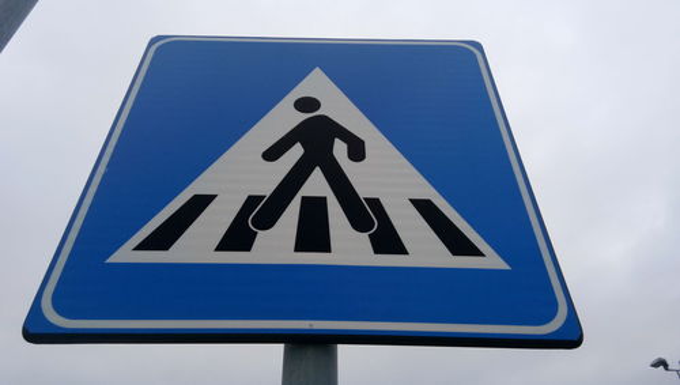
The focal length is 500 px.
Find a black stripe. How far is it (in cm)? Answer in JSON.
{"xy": [176, 223], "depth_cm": 64.3}
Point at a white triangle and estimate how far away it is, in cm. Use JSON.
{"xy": [282, 237], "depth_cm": 63.0}
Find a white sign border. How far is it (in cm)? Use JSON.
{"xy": [302, 323], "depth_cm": 56.5}
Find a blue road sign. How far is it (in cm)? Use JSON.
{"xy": [309, 204], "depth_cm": 65.6}
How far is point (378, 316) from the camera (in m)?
0.572
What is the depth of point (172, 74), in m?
0.853
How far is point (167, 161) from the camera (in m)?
0.722
